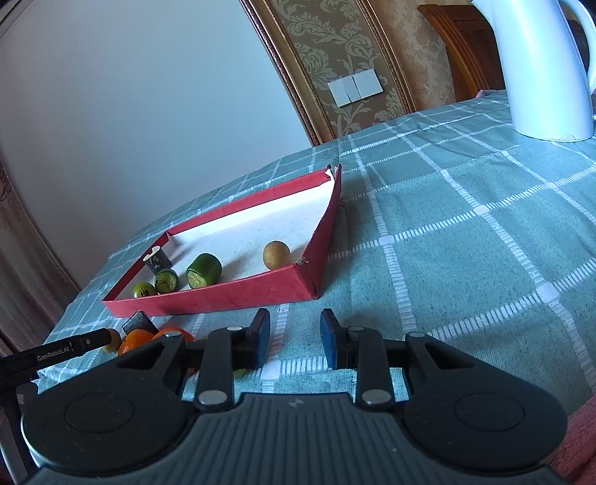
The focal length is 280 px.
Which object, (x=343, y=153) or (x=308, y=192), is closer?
(x=308, y=192)

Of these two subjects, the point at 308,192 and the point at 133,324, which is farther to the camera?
the point at 308,192

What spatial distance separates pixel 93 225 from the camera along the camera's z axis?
0.954 m

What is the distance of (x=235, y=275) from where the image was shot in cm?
28.9

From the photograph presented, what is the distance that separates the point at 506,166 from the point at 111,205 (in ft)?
3.933

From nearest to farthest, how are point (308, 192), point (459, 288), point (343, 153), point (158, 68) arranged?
point (459, 288), point (308, 192), point (343, 153), point (158, 68)

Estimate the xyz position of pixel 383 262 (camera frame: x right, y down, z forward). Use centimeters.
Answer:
(6.7, 1.0, 20.6)

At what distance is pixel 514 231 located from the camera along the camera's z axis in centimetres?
16.2

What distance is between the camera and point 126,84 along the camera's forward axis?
0.743 metres

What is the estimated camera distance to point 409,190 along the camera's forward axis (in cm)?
28.1

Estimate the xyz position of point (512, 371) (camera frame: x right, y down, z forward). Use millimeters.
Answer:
(105, 59, 94)

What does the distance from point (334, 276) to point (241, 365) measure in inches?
5.45

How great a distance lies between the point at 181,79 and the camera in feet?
2.509

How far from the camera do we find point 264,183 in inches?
21.27

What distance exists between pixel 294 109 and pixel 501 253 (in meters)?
0.851

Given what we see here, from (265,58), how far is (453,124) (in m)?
0.655

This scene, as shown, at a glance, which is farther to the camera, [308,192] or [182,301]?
[308,192]

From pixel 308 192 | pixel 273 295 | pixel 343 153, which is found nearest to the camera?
pixel 273 295

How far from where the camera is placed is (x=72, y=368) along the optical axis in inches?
10.72

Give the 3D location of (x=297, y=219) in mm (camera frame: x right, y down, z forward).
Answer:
(3, -35, 331)

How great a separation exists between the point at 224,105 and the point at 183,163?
0.820ft

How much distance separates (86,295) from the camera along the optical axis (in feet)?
1.717

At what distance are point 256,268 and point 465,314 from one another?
0.660 feet
